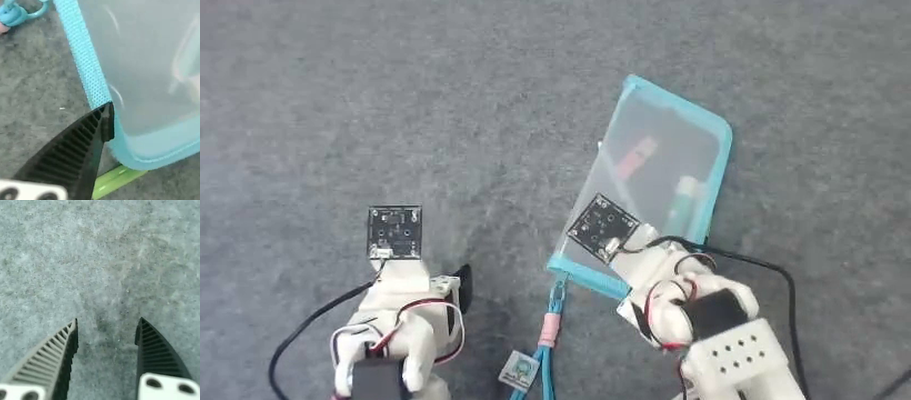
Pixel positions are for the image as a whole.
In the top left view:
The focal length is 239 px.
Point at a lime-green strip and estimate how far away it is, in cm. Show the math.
Position in the image: (117, 178)
Edges: (112, 169), (121, 187)
Size in pixels = sqrt((121 - 112)^2 + (187 - 169)^2) = 20 px
Real size: about 1.3 cm
Distance from the camera = focal length * real size / size in pixels = 239 * 1.3 / 20 = 15.5 cm
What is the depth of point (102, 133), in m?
0.12
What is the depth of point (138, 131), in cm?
16.3
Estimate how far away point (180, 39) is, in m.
0.17
